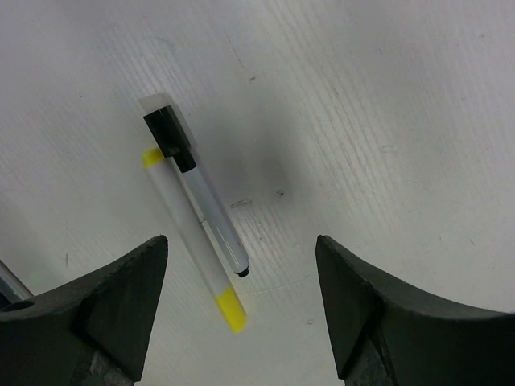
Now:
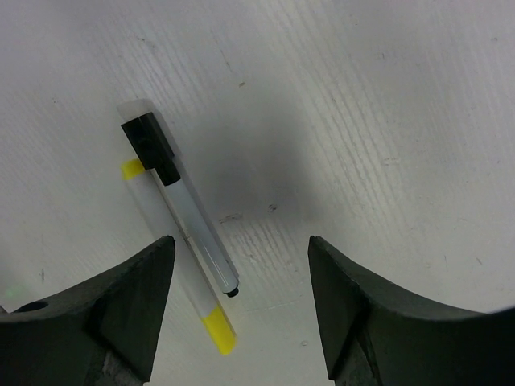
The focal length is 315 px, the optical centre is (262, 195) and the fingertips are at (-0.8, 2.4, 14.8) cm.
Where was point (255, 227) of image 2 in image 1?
[264, 211]
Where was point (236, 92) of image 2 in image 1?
[248, 85]
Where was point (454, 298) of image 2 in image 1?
[449, 277]
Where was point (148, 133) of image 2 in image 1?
[167, 124]
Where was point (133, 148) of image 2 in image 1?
[154, 138]
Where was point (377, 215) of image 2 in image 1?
[377, 199]
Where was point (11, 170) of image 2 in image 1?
[40, 160]
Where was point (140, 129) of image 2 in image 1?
[160, 120]
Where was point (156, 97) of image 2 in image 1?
[174, 91]
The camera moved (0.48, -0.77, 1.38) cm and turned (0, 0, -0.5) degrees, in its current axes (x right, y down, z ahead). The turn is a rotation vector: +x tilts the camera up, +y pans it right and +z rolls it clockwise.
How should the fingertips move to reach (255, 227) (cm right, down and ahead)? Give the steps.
In image 1: (264, 211)
Lens distortion: small
With the camera's turn undone = (264, 211) rotated by (0, 0, 0.5) degrees = (264, 211)
Parallax in y = 211 - 227 = -16 px
Pixels from centre = 211 - 195 = 16 px
Depth = (focal length * move down - pixels from centre * move ahead) / parallax = (315 * (-0.77) - 16 * 1.38) / (-16) = (-242.55 - 22.08) / (-16) = -264.63 / (-16) = 16.5 cm
Right of the camera = (x - centre x) * depth / focal length = (255 - 262) * 16.5 / 315 = -0.4 cm
Down from the camera = (y - centre y) * depth / focal length = (227 - 195) * 16.5 / 315 = 1.7 cm
From the fingertips = (right, down, depth) - fingertips = (-0.4, 1.7, 16.5) - (-0.8, 2.4, 14.8) = (0.4, -0.7, 1.7) cm
Between the fingers? no
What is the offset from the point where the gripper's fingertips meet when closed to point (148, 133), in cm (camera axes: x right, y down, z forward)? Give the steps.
In image 1: (167, 124)
Lens distortion: small
With the camera's turn undone = (167, 124) rotated by (0, 0, 0.5) degrees = (168, 123)
Parallax in x = 168 - 148 = 20 px
Pixels from centre = 168 - 262 = -94 px
Depth = (focal length * move right - pixels from centre * move ahead) / parallax = (315 * 0.48 - (-94) * 1.38) / 20 = (151.2 - (-129.72)) / 20 = 280.92 / 20 = 14.0 cm
Right of the camera = (x - centre x) * depth / focal length = (148 - 262) * 14.0 / 315 = -5.1 cm
Down from the camera = (y - centre y) * depth / focal length = (133 - 195) * 14.0 / 315 = -2.8 cm
From the fingertips = (right, down, depth) - fingertips = (-5.1, -2.8, 14.0) - (-0.8, 2.4, 14.8) = (-4.3, -5.2, -0.8) cm
Between the fingers? no
